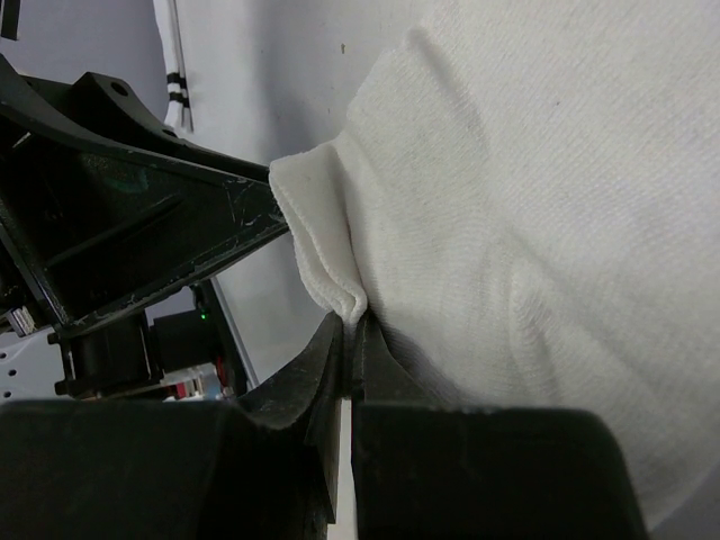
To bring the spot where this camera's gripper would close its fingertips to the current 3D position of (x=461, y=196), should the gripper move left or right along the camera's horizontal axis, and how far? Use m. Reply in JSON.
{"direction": "right", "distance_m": 0.026}

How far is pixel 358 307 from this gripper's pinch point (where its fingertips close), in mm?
15

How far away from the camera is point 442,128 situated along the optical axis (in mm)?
98

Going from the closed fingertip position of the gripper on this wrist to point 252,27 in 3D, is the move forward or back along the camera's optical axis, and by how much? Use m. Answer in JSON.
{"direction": "forward", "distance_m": 0.063}

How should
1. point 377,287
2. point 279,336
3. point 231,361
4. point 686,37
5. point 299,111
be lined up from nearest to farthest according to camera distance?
point 686,37, point 377,287, point 299,111, point 279,336, point 231,361

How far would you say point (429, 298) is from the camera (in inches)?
4.39

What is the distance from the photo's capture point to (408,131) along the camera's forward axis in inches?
4.23

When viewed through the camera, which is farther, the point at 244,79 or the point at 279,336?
the point at 279,336

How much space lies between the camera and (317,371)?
0.305ft

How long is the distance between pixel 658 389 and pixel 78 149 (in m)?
0.167

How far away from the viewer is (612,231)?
66 mm

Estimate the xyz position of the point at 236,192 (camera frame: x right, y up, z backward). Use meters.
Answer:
(-0.043, 0.024, -0.143)

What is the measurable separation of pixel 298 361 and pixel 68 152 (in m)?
0.117

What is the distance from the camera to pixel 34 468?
0.104 ft

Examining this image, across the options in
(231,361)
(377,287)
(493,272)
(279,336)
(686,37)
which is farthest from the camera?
(231,361)

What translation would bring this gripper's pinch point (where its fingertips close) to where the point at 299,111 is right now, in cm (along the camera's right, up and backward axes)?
(-2.3, 8.1, -2.9)

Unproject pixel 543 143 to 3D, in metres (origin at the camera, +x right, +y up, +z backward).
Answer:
(0.030, 0.021, -0.076)

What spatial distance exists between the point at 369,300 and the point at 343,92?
67mm

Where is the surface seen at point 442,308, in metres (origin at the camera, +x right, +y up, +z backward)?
(0.018, -0.010, -0.107)

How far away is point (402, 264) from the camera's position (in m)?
0.120

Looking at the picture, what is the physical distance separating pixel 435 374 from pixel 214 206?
89mm

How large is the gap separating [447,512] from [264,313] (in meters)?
0.286

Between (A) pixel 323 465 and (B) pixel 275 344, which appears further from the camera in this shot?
(B) pixel 275 344

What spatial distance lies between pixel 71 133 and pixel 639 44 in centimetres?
15.8

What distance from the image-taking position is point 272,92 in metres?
0.203

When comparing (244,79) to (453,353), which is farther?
(244,79)

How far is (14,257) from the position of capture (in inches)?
5.78
